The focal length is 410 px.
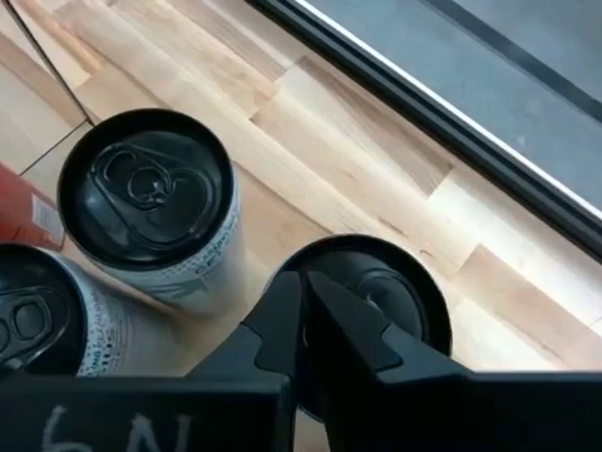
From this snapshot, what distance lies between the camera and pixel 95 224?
11.8 centimetres

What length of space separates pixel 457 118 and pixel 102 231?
0.324m

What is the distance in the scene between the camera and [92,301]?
4.45 inches

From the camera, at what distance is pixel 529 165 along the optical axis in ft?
1.183

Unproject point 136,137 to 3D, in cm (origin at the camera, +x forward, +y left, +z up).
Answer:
(12.6, 5.3, 2.8)

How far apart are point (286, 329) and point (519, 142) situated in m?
1.569

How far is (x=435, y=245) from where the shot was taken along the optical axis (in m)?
0.339

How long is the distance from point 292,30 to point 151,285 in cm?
33.3

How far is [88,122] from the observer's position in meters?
0.342

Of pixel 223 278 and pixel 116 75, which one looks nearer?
pixel 223 278

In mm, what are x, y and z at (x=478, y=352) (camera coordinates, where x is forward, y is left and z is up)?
(315, -132, -95)

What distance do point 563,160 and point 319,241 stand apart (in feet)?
5.173

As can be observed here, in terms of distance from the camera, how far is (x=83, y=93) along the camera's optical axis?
0.350m

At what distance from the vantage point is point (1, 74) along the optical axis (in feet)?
1.140

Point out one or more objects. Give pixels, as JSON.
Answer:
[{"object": "black-topped can", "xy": [366, 295]}]

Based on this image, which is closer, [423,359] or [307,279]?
[423,359]

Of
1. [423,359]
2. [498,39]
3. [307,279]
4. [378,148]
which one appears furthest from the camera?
[498,39]

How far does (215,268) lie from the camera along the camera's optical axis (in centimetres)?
14.0
